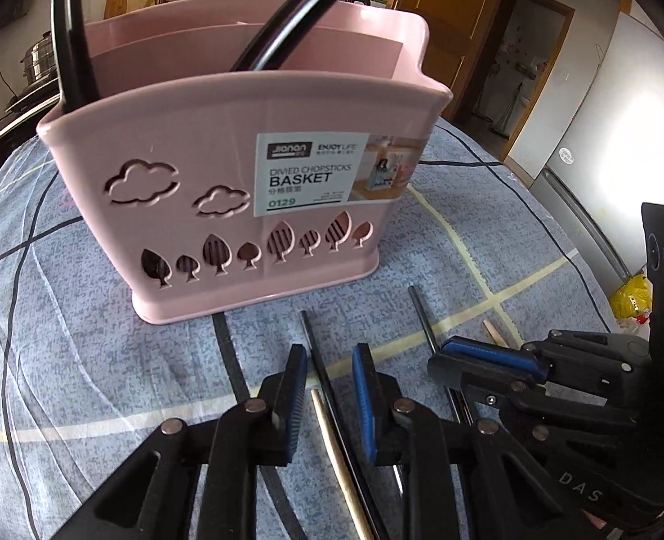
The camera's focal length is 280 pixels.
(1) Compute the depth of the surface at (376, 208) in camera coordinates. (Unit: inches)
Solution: 5 inches.
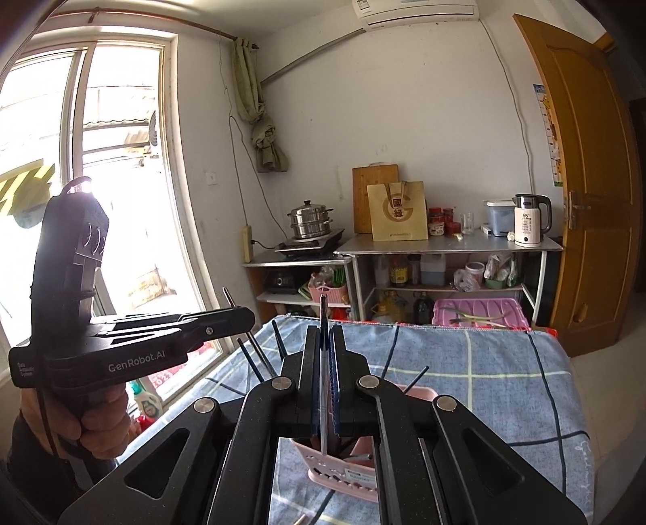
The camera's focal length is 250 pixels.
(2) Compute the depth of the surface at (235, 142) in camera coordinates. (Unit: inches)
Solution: 56 inches.
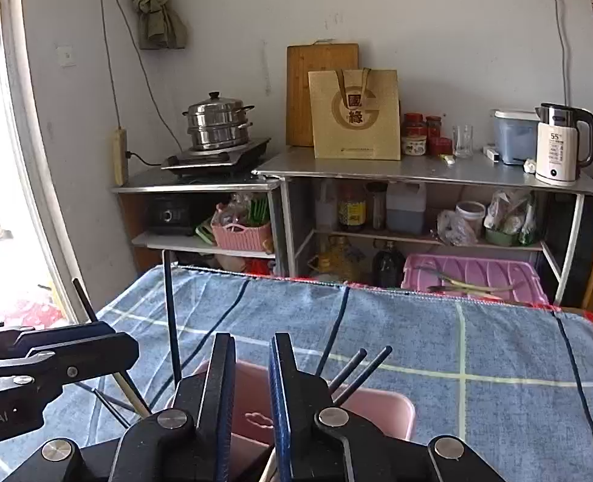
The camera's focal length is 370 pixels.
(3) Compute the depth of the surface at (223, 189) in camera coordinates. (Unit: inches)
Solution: 49 inches.
